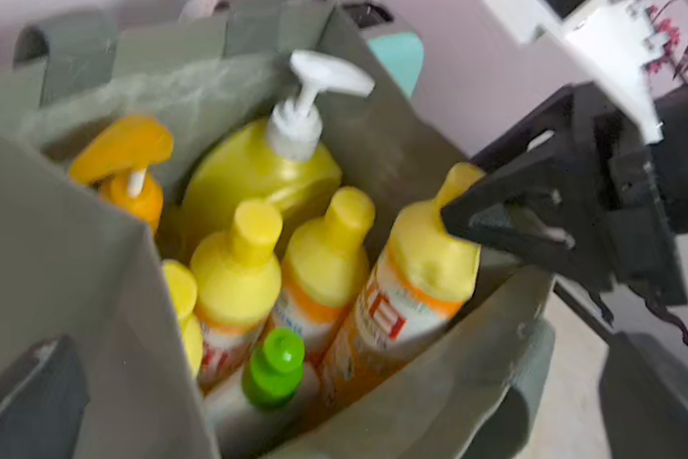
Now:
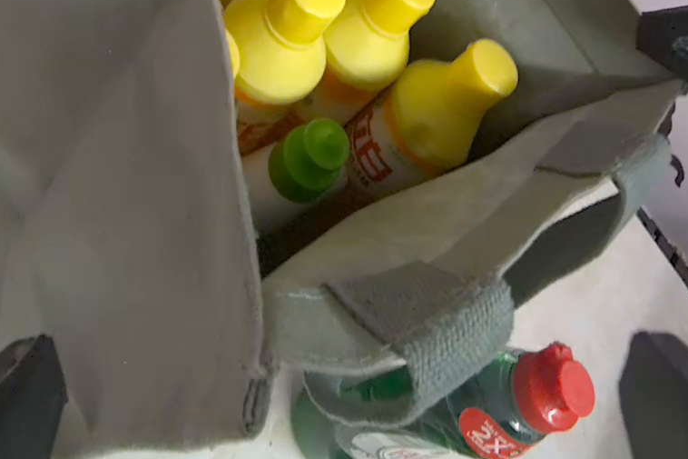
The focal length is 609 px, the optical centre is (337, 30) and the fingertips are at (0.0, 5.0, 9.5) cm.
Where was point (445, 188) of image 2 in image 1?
[391, 400]
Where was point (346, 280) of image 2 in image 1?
out of view
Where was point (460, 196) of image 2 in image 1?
[401, 412]
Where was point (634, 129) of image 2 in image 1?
[521, 332]
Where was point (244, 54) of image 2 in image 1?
[206, 288]
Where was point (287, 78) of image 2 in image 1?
[249, 300]
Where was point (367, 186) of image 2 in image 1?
[335, 389]
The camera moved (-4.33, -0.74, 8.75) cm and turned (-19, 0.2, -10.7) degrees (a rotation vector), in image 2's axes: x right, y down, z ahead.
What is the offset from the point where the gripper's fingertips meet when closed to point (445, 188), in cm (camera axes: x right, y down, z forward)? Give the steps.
Match in image 1: (391, 400)
Lens distortion: small
With the camera's turn undone = (391, 400) rotated by (19, -0.2, 10.7) degrees = (339, 166)
Disparity in x = 339 - 445 = -106 px
Pixels from centre = 339 - 337 = 2 px
Depth = (focal length × move right - pixels from centre × move ahead) / disparity = (609 × (-4.33) - 2 × 8.75) / (-106) = (-2636.97 - 17.5) / (-106) = -2654.47 / (-106) = 25.0 cm
Right of the camera ≈ 4.4 cm
Down from the camera ≈ 6.1 cm
From the fingertips = (right, down, depth) - fingertips = (4.4, 6.1, 25.0) - (0.0, 5.0, 9.5) = (4.4, 1.1, 15.5) cm
Would the fingertips close on that exact spot? no
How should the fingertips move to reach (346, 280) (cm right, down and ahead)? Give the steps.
Match in image 1: out of view, so can't triangulate
Estimated depth ≈ 18.1 cm
Right of the camera ≈ 0.3 cm
Down from the camera ≈ 7.0 cm
From the fingertips = (right, down, depth) - fingertips = (0.3, 7.0, 18.1) - (0.0, 5.0, 9.5) = (0.3, 2.0, 8.6) cm
Would the fingertips close on that exact spot? no
